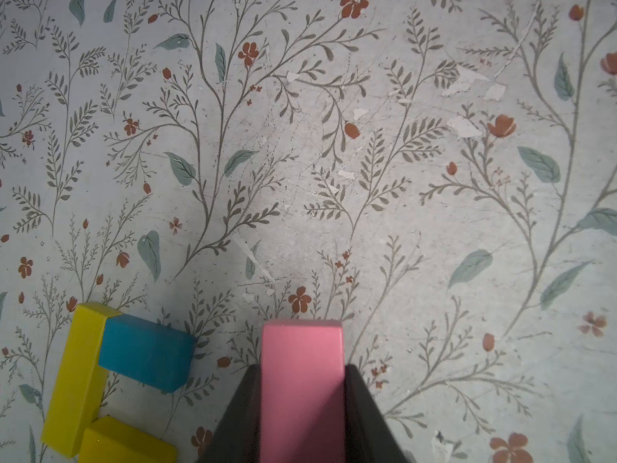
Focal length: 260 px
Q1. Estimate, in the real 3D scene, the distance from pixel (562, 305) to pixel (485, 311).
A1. approx. 3.4 cm

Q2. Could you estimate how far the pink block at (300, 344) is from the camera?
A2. approx. 8.3 cm

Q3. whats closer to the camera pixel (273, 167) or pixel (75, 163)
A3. pixel (273, 167)

